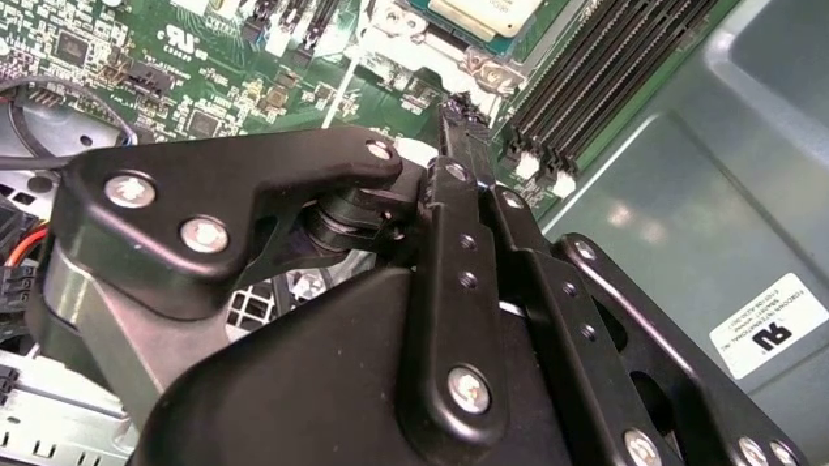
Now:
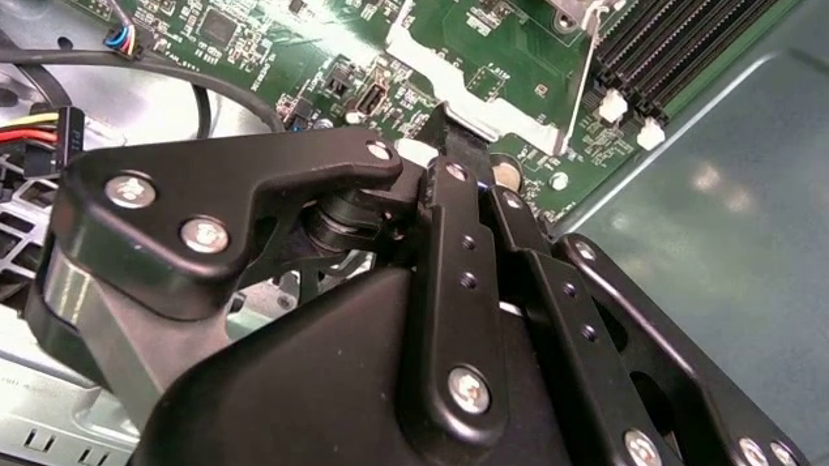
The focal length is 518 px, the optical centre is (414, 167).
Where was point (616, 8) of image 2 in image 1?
[521, 88]
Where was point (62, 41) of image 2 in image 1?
[83, 138]
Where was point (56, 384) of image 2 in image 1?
[98, 418]
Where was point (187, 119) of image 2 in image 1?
hidden
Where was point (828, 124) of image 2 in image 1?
[686, 180]
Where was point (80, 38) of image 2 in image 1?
[98, 136]
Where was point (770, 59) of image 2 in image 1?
[657, 118]
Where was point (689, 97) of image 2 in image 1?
[598, 149]
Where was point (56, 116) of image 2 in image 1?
hidden
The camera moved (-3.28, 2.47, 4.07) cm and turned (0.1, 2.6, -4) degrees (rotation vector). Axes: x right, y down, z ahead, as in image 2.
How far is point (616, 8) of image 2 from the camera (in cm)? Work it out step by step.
Match in image 1: (521, 88)
Lens distortion: small
Without the rotation = (521, 88) rotated by (-0.1, -2.6, 4) degrees = (502, 96)
Parallax in x = 502 - 616 = -114 px
Pixels from centre = 502 - 414 = 88 px
Depth = (focal length * move right - pixels from centre * move ahead) / parallax = (518 * (-3.28) - 88 * 4.07) / (-114) = (-1699.04 - 358.16) / (-114) = -2057.2 / (-114) = 18.0 cm
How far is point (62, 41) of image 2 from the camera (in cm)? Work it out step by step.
Match in image 1: (83, 138)
Lens distortion: small
Without the rotation = (83, 138) rotated by (-0.1, -2.6, 4) degrees = (52, 113)
Parallax in y = 113 - 41 = 72 px
Pixels from centre = 113 - 167 = -54 px
Depth = (focal length * move down - pixels from centre * move ahead) / parallax = (518 * 2.47 - (-54) * 4.07) / 72 = (1279.46 - (-219.78)) / 72 = 1499.24 / 72 = 20.8 cm
